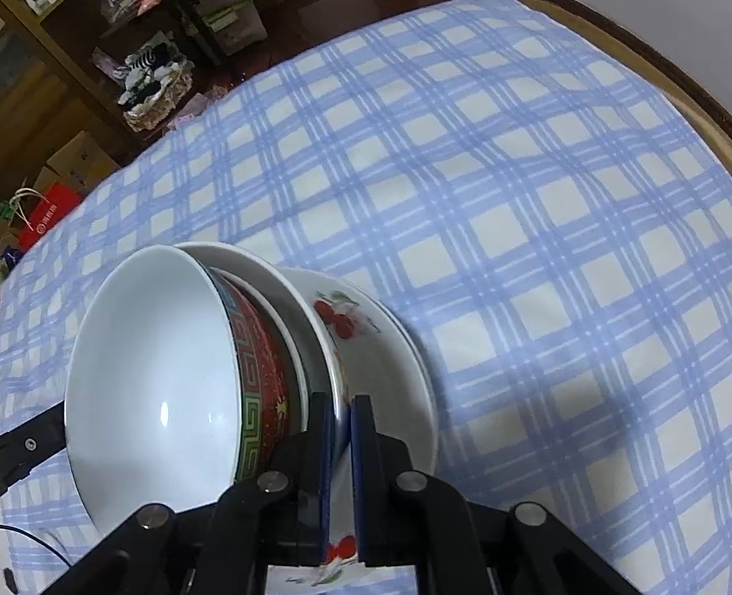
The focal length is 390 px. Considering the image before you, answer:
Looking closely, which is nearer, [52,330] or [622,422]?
[622,422]

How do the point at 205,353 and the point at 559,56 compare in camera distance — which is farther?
the point at 559,56

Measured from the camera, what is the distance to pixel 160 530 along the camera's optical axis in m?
0.056

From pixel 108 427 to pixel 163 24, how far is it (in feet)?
5.224

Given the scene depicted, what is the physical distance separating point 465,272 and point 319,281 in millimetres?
89

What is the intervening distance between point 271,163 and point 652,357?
0.323 m

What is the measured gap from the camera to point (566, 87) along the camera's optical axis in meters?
0.265

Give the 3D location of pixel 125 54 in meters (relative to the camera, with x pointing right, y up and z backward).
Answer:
(-0.897, 0.947, -1.051)

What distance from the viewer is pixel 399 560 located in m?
0.065

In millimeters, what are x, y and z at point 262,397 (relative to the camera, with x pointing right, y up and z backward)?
(-28, -27, -101)

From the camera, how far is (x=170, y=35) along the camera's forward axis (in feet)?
3.547

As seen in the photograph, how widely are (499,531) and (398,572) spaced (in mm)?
152

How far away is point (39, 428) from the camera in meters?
0.112

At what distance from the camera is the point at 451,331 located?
0.710ft

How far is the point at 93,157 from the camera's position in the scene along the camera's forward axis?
95.9 centimetres

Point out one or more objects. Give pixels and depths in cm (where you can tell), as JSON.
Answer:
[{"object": "cherry-print plate", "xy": [370, 329]}, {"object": "red-patterned bowl", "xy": [163, 385], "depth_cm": 14.9}]

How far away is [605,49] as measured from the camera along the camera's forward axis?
29.1 cm

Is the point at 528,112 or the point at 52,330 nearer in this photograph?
the point at 528,112
